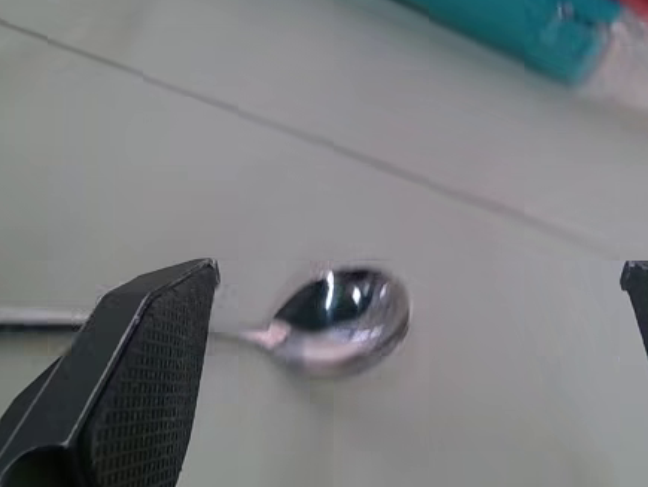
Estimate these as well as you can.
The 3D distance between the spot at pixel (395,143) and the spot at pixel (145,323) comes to 9.9 in.
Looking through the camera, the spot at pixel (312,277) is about 8.4 in away.
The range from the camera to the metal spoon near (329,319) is 7.9 in.
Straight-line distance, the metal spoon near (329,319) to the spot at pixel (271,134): 4.3 in.
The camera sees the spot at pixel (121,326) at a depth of 2.8 in.
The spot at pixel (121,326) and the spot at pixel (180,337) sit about 0.6 in from each other.
